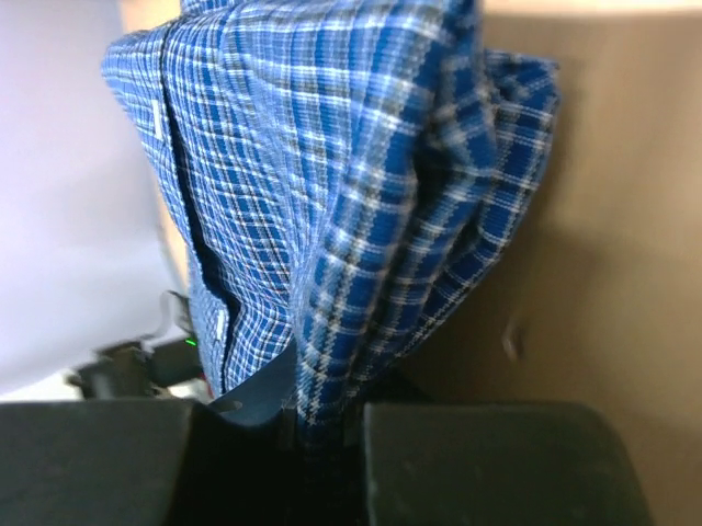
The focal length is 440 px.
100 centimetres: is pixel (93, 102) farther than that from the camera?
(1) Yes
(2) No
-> 2
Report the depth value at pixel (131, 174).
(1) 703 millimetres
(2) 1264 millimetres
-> 1
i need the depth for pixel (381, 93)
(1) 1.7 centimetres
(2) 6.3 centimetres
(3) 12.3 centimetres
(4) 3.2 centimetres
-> 2
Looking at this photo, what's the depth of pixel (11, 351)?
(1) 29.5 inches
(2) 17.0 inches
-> 1
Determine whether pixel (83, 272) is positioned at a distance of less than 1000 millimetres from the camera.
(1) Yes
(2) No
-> 1
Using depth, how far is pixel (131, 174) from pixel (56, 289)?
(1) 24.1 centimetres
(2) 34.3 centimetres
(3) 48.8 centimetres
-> 1
